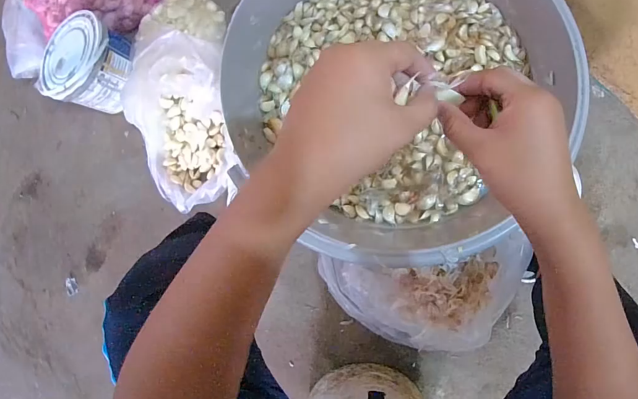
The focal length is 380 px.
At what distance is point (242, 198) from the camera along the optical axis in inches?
8.26

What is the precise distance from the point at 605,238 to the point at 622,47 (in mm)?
419

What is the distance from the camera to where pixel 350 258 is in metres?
0.520

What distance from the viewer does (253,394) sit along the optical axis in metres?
0.346

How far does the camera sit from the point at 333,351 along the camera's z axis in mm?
739

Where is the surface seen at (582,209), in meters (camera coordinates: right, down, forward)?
(0.154, 0.005, 0.188)

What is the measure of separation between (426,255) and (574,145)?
0.281 metres

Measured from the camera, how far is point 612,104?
64.4 centimetres

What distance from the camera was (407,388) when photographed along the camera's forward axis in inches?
24.93

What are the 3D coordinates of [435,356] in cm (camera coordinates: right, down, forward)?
(22.6, 32.5, 71.3)

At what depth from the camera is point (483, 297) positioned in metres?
0.563

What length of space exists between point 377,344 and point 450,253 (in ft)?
1.049

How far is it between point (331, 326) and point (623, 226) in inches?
27.12

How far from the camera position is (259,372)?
1.131ft

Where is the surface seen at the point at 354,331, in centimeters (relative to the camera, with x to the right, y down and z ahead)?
(6.3, 26.4, 73.6)

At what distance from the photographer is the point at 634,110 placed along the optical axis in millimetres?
626
